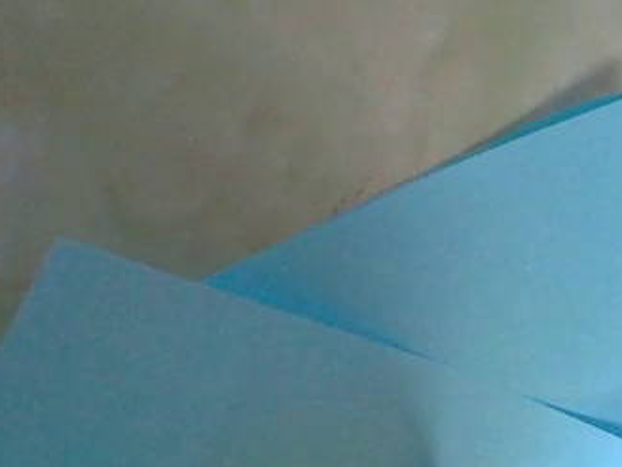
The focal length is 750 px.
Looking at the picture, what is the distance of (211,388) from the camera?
0.067 m

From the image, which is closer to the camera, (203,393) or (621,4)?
(203,393)

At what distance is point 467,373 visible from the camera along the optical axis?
0.086m

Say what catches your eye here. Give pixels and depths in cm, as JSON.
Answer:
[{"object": "paper", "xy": [391, 355], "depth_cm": 7.8}]

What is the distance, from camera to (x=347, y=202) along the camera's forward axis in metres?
0.073

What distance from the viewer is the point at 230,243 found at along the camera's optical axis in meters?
0.067

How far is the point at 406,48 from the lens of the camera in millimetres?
72

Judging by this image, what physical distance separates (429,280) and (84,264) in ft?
0.118

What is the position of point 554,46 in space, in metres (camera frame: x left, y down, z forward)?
(-0.028, -0.022, 0.083)

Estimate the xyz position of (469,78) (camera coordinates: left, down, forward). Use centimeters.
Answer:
(-1.7, -1.6, 7.7)

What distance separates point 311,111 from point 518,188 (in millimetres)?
29

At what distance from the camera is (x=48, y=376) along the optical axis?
2.35 inches

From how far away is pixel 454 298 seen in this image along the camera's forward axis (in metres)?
0.083

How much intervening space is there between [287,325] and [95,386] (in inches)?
0.67

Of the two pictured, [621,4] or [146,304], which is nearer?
[146,304]

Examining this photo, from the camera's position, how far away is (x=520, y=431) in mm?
92
